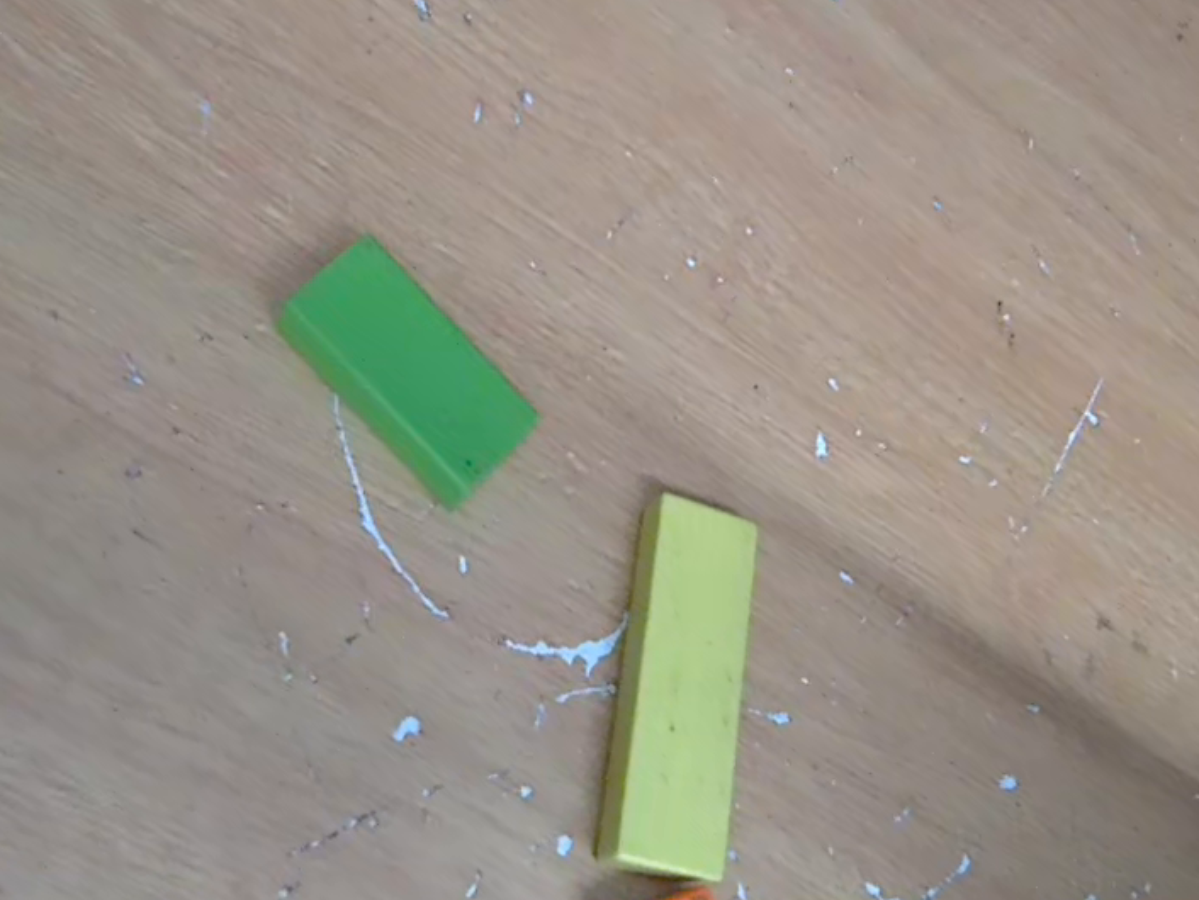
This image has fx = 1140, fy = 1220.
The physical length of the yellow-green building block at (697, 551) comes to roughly 0.087 m.
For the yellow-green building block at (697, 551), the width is 0.032 m.
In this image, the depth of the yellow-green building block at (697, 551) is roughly 0.293 m.
